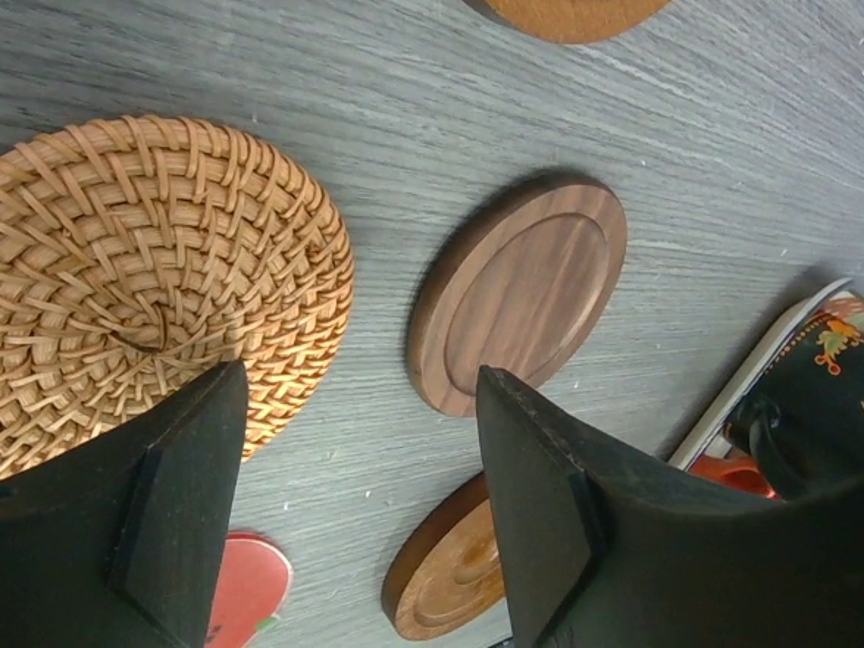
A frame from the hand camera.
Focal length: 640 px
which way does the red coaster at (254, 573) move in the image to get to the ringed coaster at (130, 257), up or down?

up

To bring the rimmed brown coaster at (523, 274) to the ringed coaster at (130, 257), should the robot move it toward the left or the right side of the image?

left

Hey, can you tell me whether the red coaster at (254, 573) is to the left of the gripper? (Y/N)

Y

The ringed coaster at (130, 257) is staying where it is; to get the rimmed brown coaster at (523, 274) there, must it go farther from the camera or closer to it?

closer

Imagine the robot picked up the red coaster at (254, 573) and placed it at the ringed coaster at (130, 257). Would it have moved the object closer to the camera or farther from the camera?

closer

